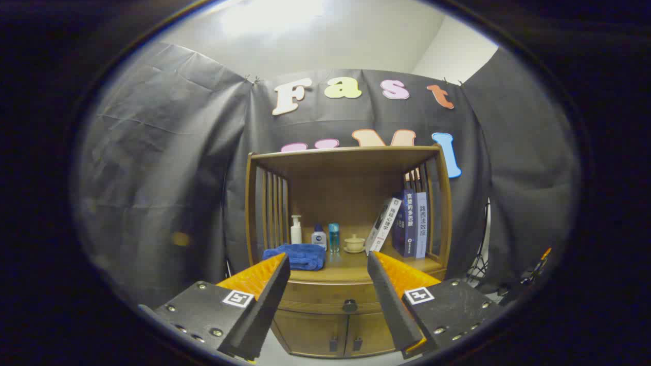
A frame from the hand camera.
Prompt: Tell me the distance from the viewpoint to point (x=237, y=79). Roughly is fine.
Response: Estimated at 90 centimetres.

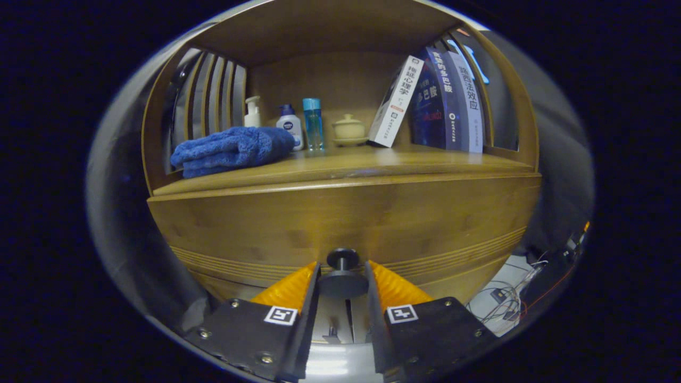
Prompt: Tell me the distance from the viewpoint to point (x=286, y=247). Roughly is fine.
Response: Estimated at 14 centimetres.

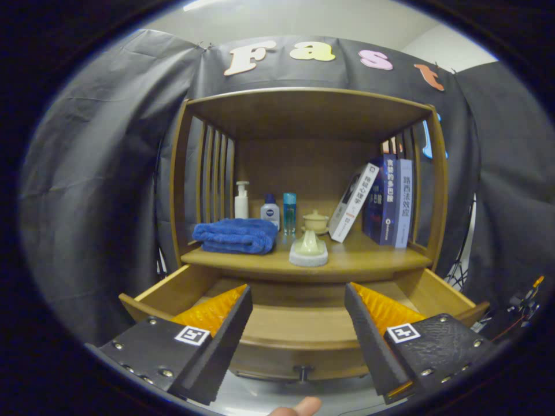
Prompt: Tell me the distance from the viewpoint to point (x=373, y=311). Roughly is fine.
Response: Estimated at 9 centimetres.

